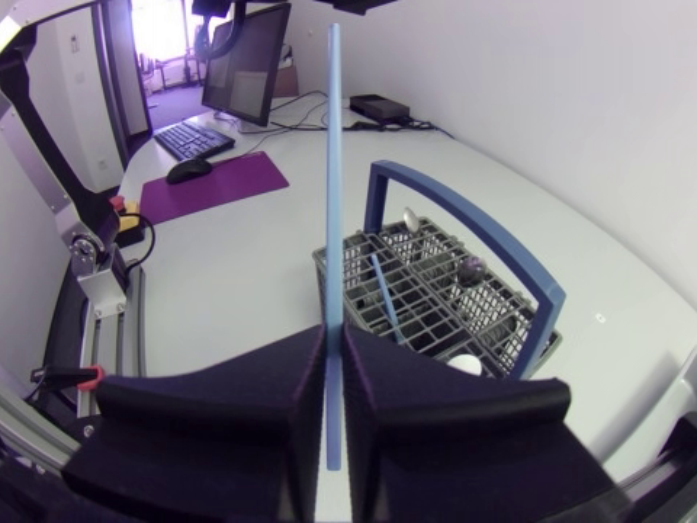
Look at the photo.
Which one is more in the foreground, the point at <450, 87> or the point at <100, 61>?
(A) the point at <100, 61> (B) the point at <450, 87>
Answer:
(B) the point at <450, 87>
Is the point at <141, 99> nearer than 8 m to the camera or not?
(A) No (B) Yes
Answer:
(B) Yes
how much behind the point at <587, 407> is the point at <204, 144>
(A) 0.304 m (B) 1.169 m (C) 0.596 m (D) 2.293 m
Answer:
(C) 0.596 m
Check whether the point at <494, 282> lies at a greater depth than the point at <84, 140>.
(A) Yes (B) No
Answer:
(B) No
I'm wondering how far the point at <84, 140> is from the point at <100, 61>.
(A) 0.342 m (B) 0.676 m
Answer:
(B) 0.676 m
